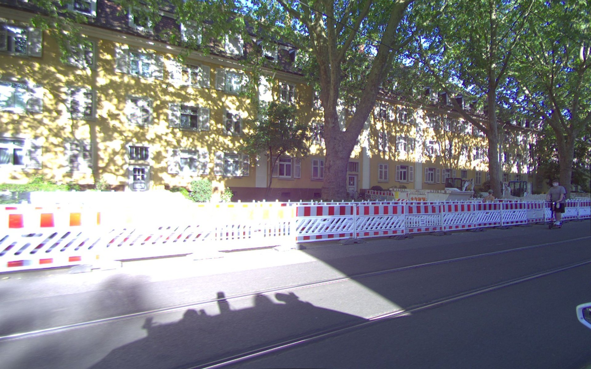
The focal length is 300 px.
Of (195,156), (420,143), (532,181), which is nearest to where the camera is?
(195,156)

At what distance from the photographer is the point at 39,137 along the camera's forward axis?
16.7 m

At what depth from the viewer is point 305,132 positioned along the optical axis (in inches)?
818

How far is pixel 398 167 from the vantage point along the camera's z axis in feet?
103

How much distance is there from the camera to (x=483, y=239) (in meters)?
8.94

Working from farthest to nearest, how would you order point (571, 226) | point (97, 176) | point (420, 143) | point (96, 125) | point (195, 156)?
1. point (420, 143)
2. point (195, 156)
3. point (96, 125)
4. point (97, 176)
5. point (571, 226)

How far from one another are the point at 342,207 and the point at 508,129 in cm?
4570

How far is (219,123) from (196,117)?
1.59 metres

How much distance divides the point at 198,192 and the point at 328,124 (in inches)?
381

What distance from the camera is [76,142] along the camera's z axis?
17544mm

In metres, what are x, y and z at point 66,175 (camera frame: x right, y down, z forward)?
(-13.23, -0.63, 17.37)

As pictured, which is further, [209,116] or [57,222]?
[209,116]

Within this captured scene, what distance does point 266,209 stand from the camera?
7.49 m

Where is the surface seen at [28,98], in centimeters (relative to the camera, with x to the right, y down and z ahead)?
(-1459, -457, 1640)

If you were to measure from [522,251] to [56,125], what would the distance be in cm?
2186

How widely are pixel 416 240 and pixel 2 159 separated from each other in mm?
20969

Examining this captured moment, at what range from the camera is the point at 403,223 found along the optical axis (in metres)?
10.1

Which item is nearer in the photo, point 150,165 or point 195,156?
point 150,165

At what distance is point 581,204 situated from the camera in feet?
58.5

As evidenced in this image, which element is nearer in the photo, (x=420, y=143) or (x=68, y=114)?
(x=68, y=114)

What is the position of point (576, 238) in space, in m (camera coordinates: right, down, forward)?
(8.48, 1.51, 9.22)

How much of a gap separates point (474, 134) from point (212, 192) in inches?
1315

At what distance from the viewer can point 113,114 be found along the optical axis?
18.4 metres
